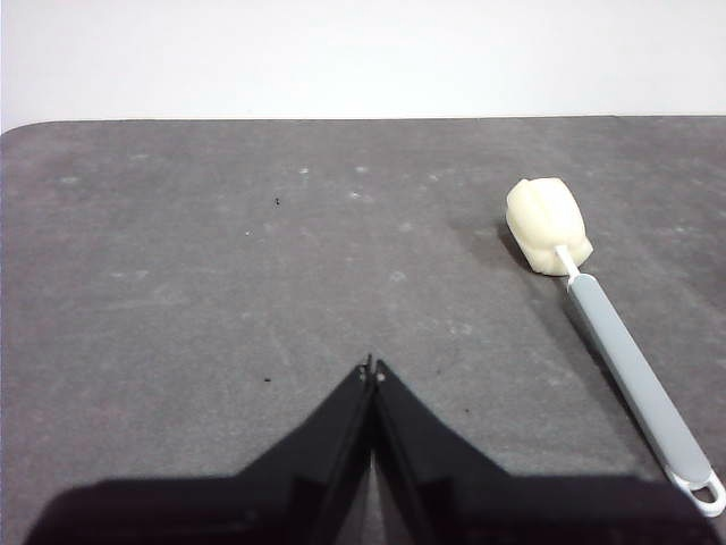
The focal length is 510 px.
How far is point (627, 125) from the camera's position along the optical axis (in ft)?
2.47

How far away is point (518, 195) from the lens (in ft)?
1.33

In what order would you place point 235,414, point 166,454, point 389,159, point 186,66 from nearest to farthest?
point 166,454, point 235,414, point 389,159, point 186,66

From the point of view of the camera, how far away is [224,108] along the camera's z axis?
0.71m

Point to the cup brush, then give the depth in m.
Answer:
(607, 334), 0.311 m

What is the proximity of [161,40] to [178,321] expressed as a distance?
1.543 feet

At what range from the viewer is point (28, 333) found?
0.32m

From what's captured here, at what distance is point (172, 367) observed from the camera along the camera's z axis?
0.30 metres

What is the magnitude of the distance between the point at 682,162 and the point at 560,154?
14.4 cm

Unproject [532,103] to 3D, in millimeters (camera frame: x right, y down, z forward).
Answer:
(236, -249, 759)

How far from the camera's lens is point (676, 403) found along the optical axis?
294 millimetres

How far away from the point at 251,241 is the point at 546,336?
24.5cm

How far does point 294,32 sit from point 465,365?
0.53 metres

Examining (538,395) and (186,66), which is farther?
(186,66)

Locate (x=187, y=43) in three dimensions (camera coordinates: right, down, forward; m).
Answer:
(-0.233, -0.291, 0.656)

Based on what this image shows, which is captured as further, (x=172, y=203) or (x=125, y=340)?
(x=172, y=203)

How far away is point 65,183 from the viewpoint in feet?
1.70

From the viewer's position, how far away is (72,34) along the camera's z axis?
63.3 centimetres
